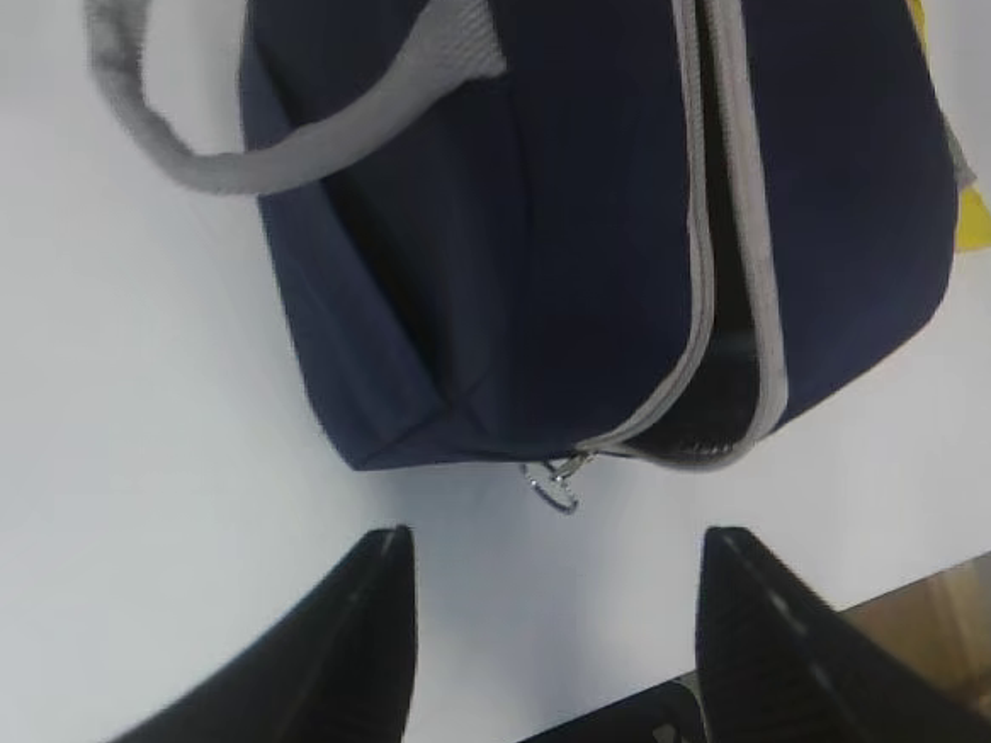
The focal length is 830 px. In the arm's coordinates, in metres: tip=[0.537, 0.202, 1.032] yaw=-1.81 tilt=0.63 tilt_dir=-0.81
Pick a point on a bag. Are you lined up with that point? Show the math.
Bag: pixel (578, 211)
Spot straight below the gripper: (321, 519)
Error right in the picture ≈ 0.023 m
Error up in the picture ≈ 0.075 m
Picture right, in the arm's axes = (cos(yaw), sin(yaw)) = (cos(-1.81), sin(-1.81)) = (-0.237, -0.972)
Picture up, in the arm's axes = (-sin(yaw), cos(yaw)) = (0.972, -0.237)
Move = error right × picture right + error up × picture up = 0.023 × (-0.237, -0.972) + 0.075 × (0.972, -0.237) = (0.067, -0.040) m
Goal = tip + move = (0.537, 0.202) + (0.067, -0.040) = (0.604, 0.162) m
Length of the move = √(0.067² + (-0.040)²) = 0.078 m
Lined up (within 0.02 m)? 0.078 ≥ 0.02, so no
